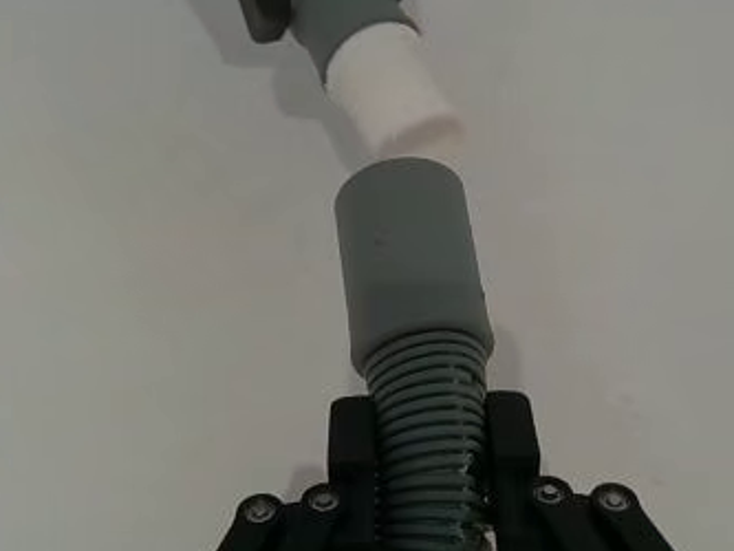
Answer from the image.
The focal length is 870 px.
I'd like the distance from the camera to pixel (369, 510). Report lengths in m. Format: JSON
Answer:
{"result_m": 0.15}
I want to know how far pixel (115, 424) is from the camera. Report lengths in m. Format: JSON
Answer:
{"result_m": 0.24}
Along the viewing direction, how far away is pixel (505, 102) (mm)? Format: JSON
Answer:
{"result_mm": 328}
